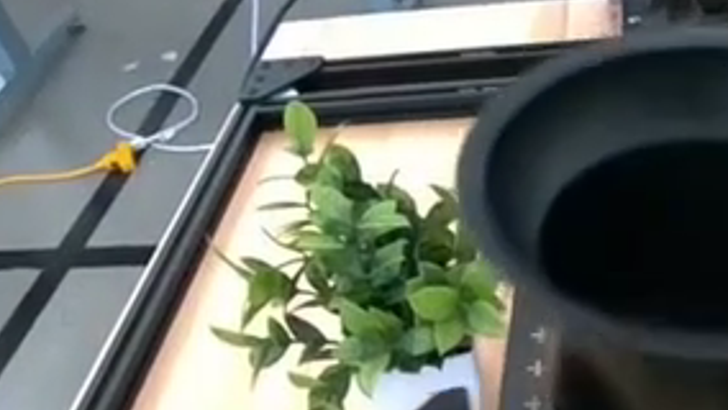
Input: What is the direct line distance between the spot at (x=167, y=219) and the spot at (x=316, y=385) (m)?
Output: 1.82
Input: Tell me the distance between the camera and the spot at (x=465, y=1). (Unit: m)
Output: 2.67
Input: what is distance of the spot at (x=34, y=408) to the camera
(Unit: m)
Output: 1.74
Input: How far apart, point to point, are the spot at (x=331, y=185) and the spot at (x=678, y=139) (m)?
Output: 0.33
Input: Is the spot at (x=678, y=139) in front of the spot at (x=119, y=8), as seen from the camera?
Output: Yes.
Input: Quick one: depth of the spot at (x=167, y=219) (m)?
Output: 2.13
Input: Can you tell how far the spot at (x=316, y=385) is from the camera (m)?
Output: 0.36
Input: Is the spot at (x=331, y=185) less than 0.6 m out from the lens?
Output: Yes.
